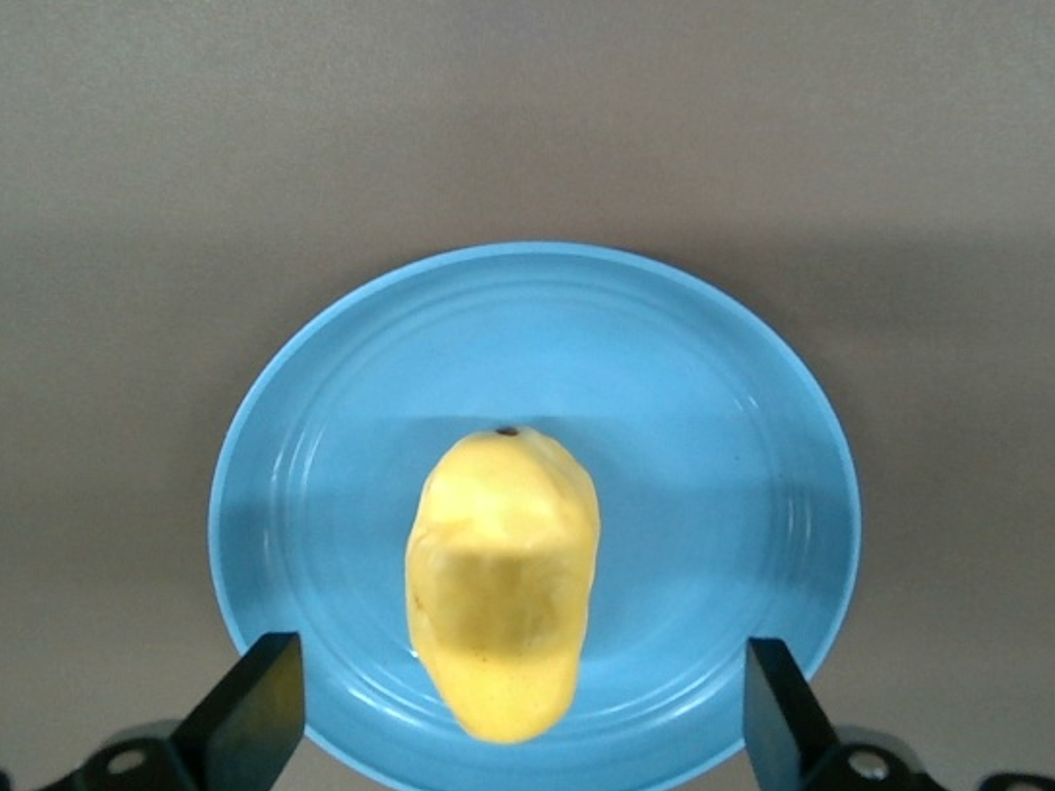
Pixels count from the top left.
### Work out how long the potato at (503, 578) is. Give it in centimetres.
About 8.6 cm.

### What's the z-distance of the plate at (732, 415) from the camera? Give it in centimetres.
About 23.4 cm.

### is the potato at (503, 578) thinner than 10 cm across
Yes.

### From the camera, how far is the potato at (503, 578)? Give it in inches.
About 7.5 in.

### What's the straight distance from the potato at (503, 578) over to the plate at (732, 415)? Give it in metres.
About 0.089 m.

